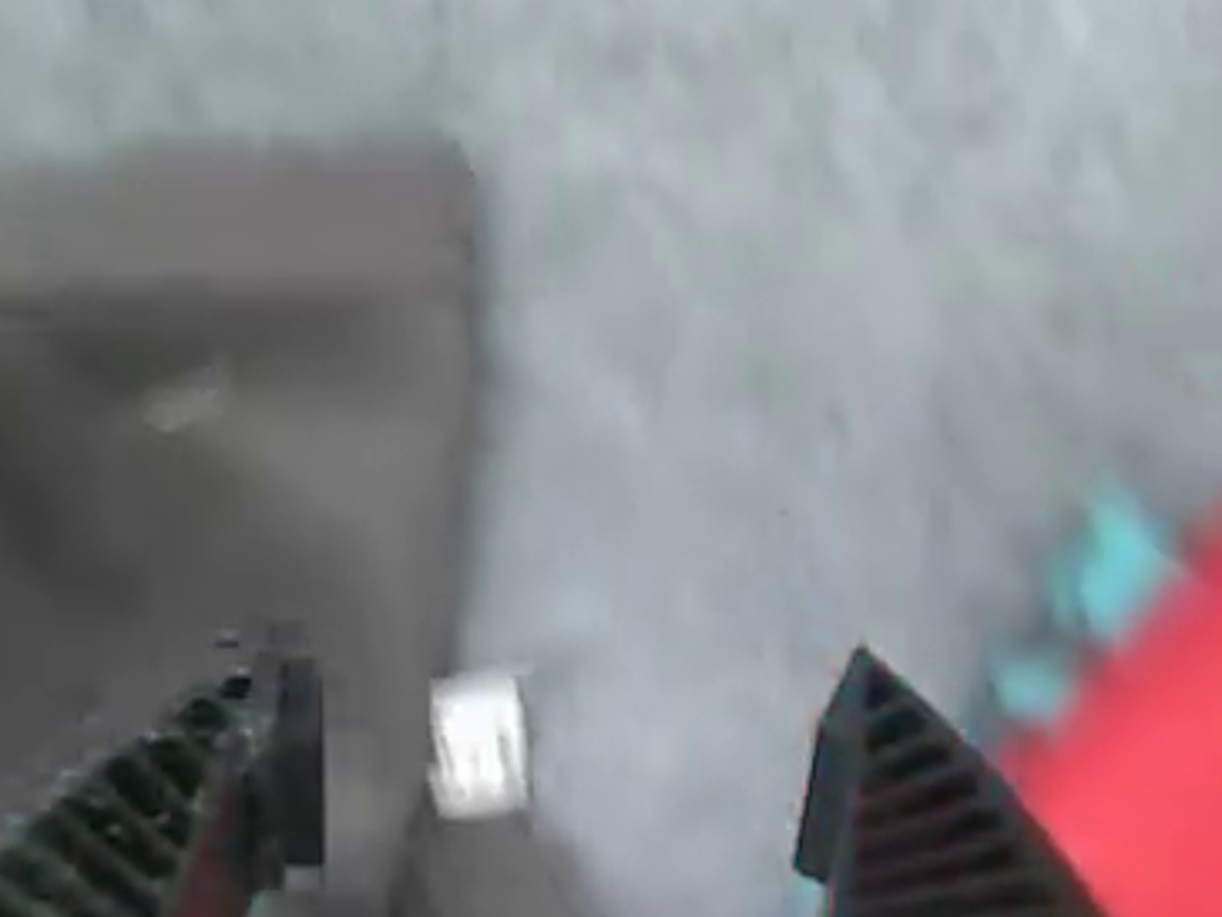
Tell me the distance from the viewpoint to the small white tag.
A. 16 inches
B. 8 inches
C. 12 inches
B. 8 inches
